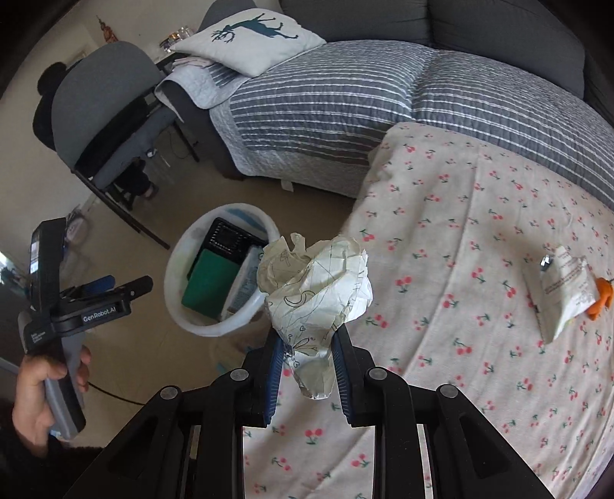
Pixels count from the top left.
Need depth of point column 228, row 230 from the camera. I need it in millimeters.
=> 331 mm
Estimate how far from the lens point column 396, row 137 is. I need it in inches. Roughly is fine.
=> 11 in
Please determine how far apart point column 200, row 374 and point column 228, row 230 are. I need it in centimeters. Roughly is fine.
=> 45 cm
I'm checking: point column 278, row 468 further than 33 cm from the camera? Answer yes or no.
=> No
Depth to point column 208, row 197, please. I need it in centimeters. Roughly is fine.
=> 91 cm
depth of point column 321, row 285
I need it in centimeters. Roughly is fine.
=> 11 cm
